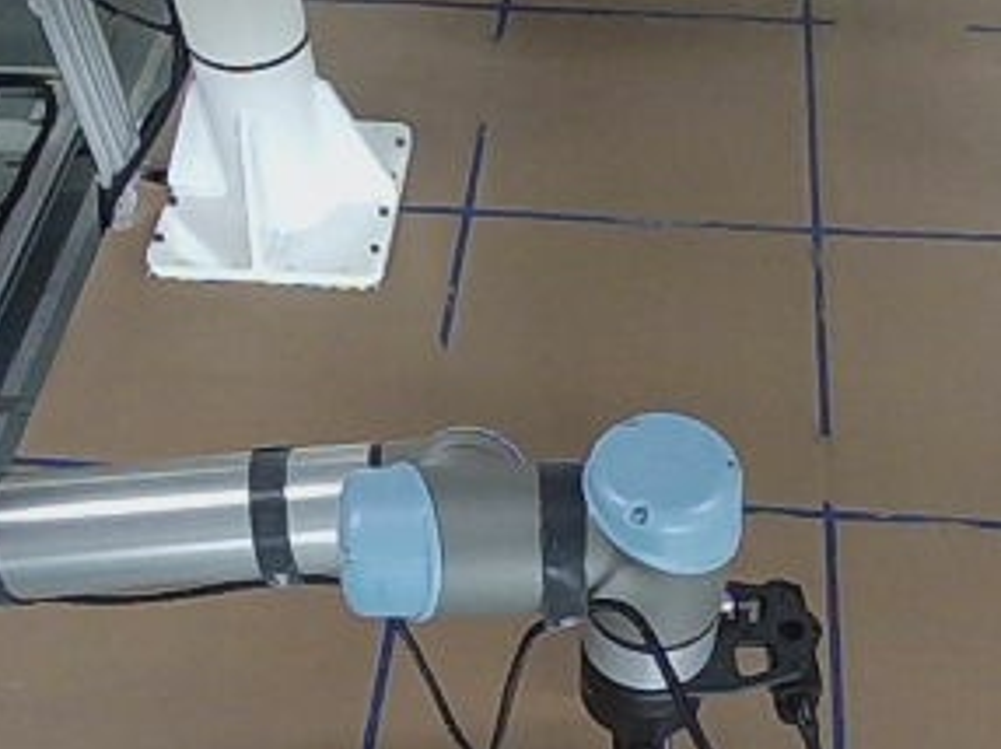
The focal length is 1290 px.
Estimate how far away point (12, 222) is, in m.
2.52
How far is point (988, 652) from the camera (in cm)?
115.0
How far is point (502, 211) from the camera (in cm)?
148.4
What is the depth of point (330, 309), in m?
1.39
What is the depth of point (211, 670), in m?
1.14
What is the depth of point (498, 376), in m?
1.34
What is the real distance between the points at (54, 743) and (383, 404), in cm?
45.1
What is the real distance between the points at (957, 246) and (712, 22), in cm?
49.4
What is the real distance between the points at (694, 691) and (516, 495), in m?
0.18
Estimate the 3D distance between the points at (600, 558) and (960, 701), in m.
0.61
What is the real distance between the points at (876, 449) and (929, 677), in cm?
25.5
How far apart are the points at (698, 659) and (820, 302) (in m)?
0.80
